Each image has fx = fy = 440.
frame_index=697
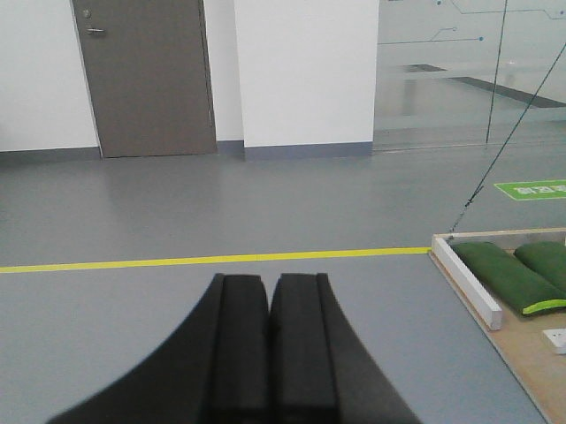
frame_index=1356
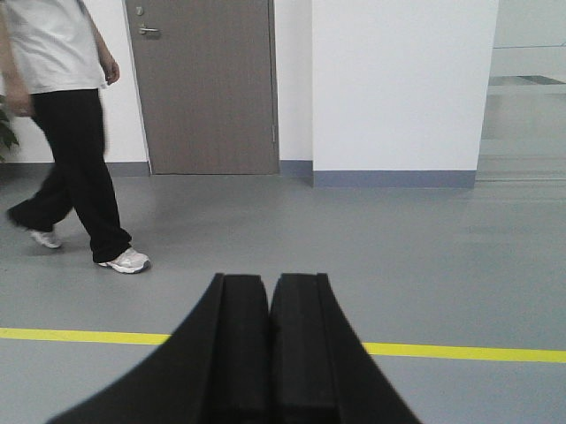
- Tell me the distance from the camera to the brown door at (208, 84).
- 2.82m.
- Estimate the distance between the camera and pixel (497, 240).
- 2.00m.
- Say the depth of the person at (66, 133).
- 1.59m.
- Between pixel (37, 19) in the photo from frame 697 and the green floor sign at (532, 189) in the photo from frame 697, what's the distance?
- 3.44m.
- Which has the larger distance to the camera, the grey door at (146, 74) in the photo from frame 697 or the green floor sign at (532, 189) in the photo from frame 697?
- The grey door.
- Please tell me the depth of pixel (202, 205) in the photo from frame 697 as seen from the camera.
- 2.54m.
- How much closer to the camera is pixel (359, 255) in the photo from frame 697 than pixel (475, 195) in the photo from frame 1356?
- 0.57m.
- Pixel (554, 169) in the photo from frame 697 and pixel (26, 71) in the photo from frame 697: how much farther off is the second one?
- 0.45m.
